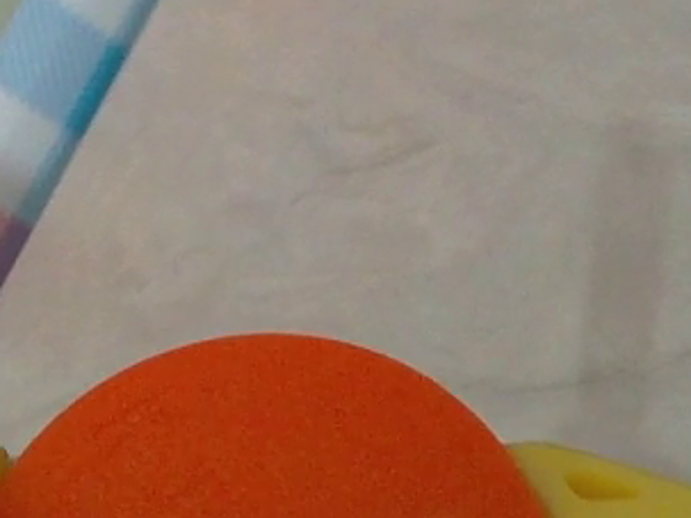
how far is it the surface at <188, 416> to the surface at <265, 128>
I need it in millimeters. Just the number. 479
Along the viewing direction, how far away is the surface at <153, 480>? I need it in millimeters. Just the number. 75
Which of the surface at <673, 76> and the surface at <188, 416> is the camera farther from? surface at <673, 76>
